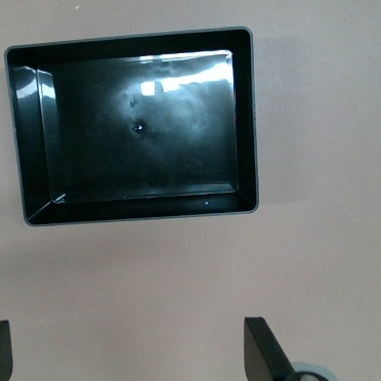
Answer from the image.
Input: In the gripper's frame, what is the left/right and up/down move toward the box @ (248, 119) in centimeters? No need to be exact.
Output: right 15, then up 10
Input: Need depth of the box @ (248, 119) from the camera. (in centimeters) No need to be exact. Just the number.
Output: 55
